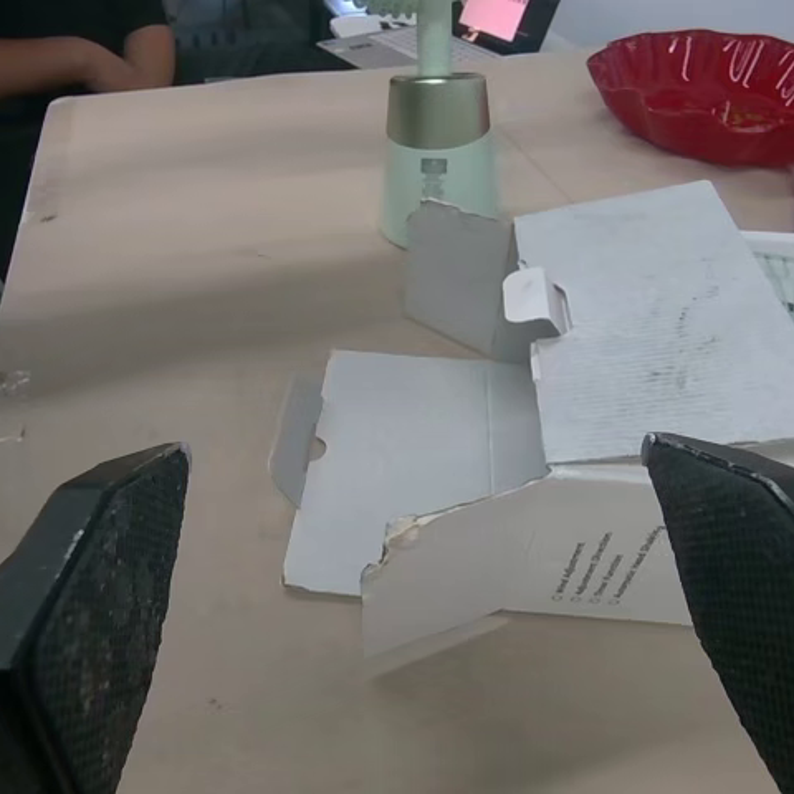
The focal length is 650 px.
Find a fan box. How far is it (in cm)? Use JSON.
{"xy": [409, 437], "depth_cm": 31.1}
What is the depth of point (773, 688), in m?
0.070
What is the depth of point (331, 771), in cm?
20.7
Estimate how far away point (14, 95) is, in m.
0.890
